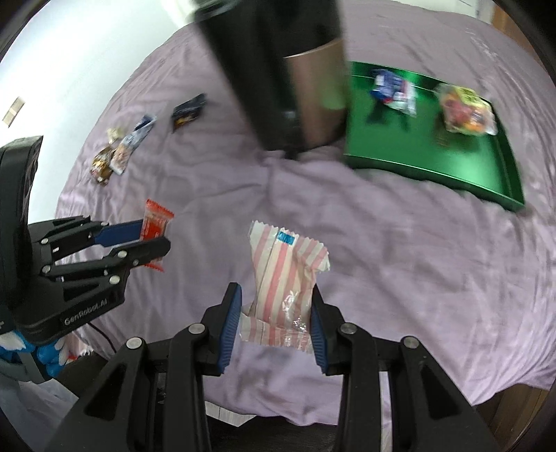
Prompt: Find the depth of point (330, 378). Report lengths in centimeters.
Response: Approx. 16.8 cm

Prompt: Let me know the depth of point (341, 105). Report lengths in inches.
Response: Approx. 8.6 in

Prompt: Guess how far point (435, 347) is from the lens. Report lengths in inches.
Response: Approx. 5.7 in

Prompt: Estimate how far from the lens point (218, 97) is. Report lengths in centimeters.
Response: Approx. 32.1 cm

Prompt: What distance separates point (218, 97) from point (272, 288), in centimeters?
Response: Approx. 36.0 cm

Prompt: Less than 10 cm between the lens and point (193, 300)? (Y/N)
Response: N

